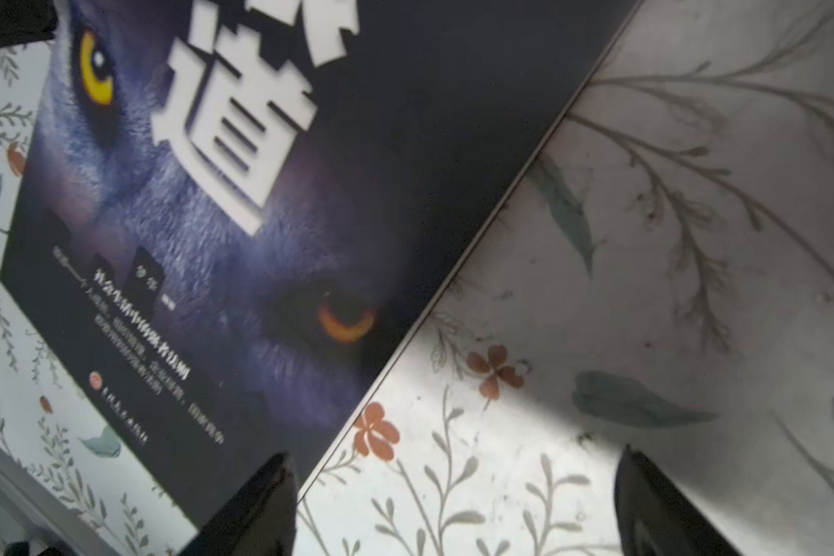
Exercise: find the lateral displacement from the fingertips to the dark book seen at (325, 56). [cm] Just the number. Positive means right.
-3.6
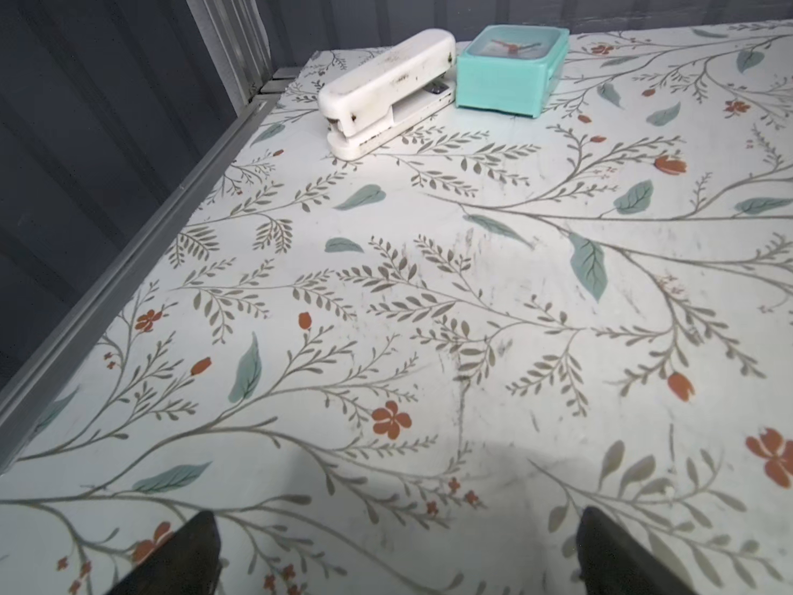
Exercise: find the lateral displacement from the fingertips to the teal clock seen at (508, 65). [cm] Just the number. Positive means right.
7.1
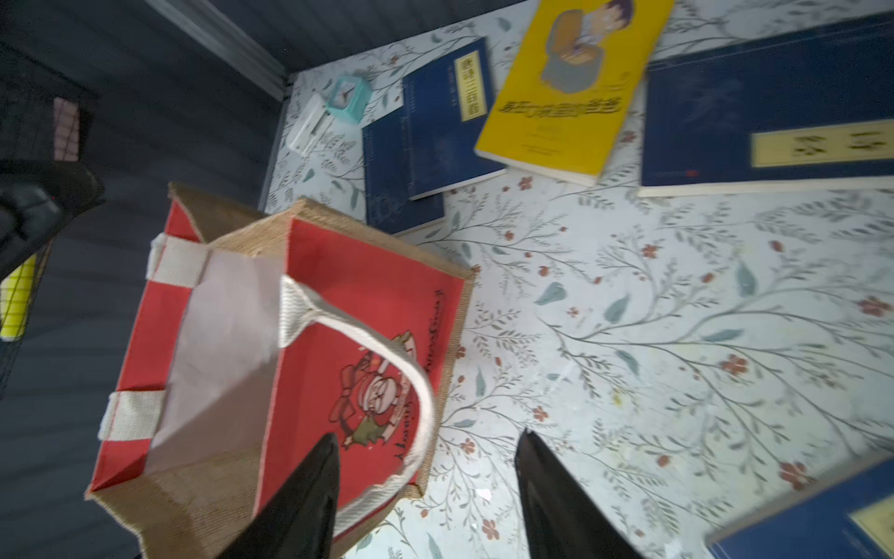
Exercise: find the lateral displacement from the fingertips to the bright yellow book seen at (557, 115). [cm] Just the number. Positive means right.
13.6
